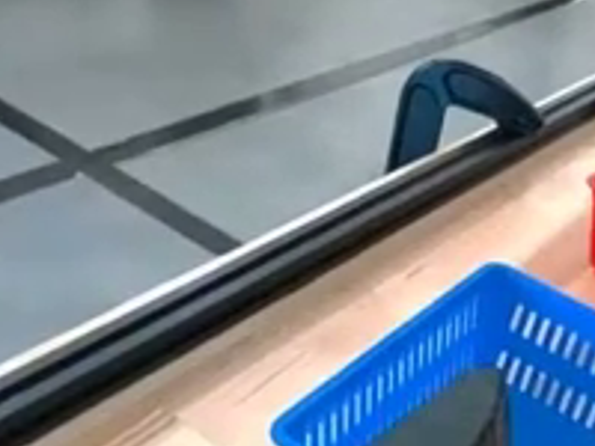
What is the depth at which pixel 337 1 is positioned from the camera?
339.3cm

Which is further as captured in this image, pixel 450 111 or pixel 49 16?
pixel 49 16

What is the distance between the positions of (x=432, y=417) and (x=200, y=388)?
35.3 centimetres

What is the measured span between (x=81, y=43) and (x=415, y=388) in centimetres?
257.3

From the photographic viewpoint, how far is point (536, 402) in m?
0.428

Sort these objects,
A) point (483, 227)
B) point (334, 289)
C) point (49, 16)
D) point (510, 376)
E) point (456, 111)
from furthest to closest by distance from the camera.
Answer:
1. point (49, 16)
2. point (456, 111)
3. point (483, 227)
4. point (334, 289)
5. point (510, 376)

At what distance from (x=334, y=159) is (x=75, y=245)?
0.685 metres

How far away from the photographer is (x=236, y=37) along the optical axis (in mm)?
3024

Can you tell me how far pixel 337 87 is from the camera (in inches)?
110.32

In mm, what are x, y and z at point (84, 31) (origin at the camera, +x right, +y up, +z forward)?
(-557, 528, 2919)

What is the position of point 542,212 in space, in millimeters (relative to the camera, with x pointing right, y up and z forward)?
(153, 7, 592)

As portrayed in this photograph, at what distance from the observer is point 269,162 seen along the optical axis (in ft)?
7.832

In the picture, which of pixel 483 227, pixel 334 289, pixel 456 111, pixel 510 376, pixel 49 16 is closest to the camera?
pixel 510 376

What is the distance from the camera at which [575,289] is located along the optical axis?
52.0 centimetres

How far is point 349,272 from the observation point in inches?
20.39

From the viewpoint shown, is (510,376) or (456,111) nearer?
(510,376)

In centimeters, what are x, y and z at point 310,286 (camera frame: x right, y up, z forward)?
(0.9, -3.2, 50.2)

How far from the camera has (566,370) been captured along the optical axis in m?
0.416

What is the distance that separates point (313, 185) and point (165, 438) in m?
1.910

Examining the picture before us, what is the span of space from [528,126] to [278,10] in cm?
267.9

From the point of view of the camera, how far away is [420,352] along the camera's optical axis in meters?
0.397

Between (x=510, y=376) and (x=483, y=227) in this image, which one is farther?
(x=483, y=227)

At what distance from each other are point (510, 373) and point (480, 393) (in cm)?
35.5
